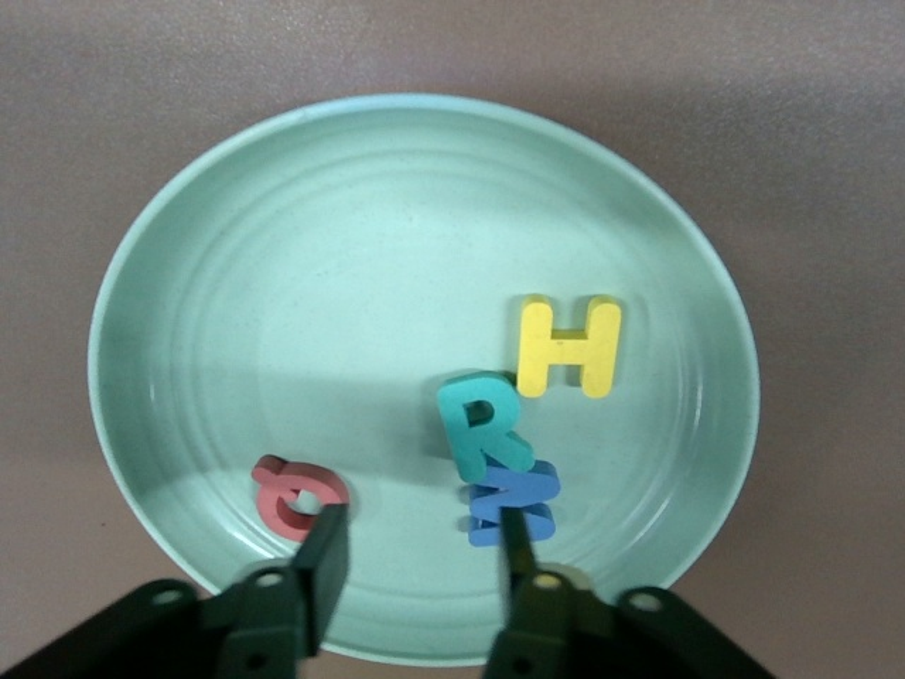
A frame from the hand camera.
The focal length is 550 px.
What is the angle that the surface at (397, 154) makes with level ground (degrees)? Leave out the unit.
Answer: 39
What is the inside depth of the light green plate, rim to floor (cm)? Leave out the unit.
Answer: 2.5
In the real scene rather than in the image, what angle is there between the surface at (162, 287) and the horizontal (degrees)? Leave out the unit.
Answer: 52
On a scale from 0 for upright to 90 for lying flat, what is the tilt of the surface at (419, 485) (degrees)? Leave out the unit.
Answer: 89
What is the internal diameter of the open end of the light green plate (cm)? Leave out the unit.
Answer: 18.7
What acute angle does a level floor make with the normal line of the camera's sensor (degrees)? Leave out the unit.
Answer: 65
